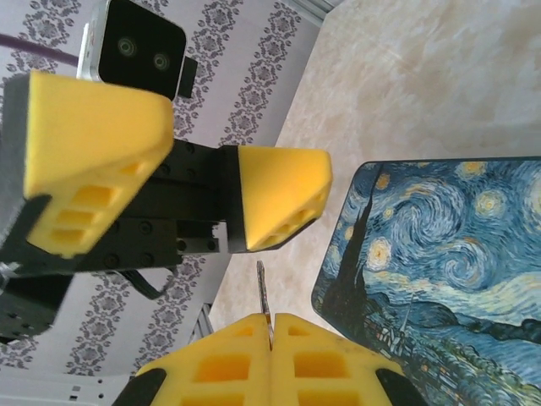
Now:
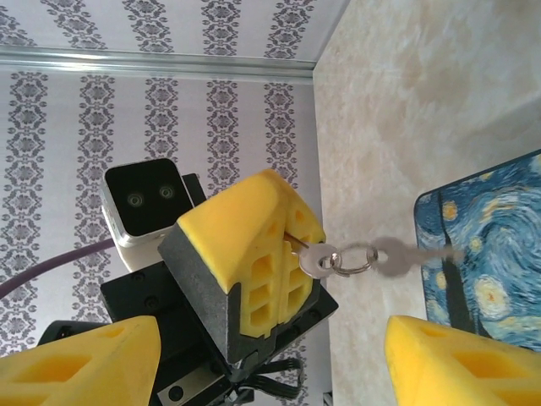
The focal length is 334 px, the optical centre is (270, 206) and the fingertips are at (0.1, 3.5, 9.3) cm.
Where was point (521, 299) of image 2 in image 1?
[398, 261]
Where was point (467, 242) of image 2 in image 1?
[383, 209]
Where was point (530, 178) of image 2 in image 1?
[451, 176]
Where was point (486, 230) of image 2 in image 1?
[401, 205]
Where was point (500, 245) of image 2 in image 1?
[405, 219]
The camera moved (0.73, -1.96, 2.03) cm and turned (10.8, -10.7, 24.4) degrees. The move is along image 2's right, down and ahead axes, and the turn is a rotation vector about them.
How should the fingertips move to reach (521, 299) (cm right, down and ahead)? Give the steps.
Match in image 1: (398, 261)
Lens distortion: small
With the camera's turn undone = (398, 261) rotated by (-10.8, 10.7, -24.4) degrees = (508, 254)
Disparity in y = 254 - 299 = -45 px
Pixels from centre = 254 - 206 = 48 px
Depth = (focal length · move down - pixels from centre · move ahead) / disparity = (334 · (-1.96) - 48 · 2.03) / (-45) = (-654.64 - 97.44) / (-45) = -752.08 / (-45) = 16.7 cm
Right of the camera ≈ 12.7 cm
Down from the camera ≈ 4.7 cm
Offset = (right, down, depth) - fingertips = (12.7, 4.7, 16.7) - (0.1, 3.5, 9.3) = (12.6, 1.2, 7.4) cm
Between the fingers? no
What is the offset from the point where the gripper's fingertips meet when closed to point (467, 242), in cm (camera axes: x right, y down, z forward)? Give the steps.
Match in image 1: (383, 209)
Lens distortion: small
With the camera's turn undone = (383, 209) rotated by (-10.8, 10.7, -24.4) degrees = (461, 208)
Disparity in y = 208 - 242 = -34 px
Pixels from centre = 208 - 206 = 2 px
Depth = (focal length · move down - pixels from centre · move ahead) / disparity = (334 · (-1.96) - 2 · 2.03) / (-34) = (-654.64 - 4.06) / (-34) = -658.7 / (-34) = 19.4 cm
Right of the camera = (x - centre x) · depth / focal length = (467 - 270) · 19.4 / 334 = 11.4 cm
Down from the camera = (y - centre y) · depth / focal length = (242 - 206) · 19.4 / 334 = 2.1 cm
Offset = (right, down, depth) - fingertips = (11.4, 2.1, 19.4) - (0.1, 3.5, 9.3) = (11.3, -1.4, 10.1) cm
Between the fingers? no
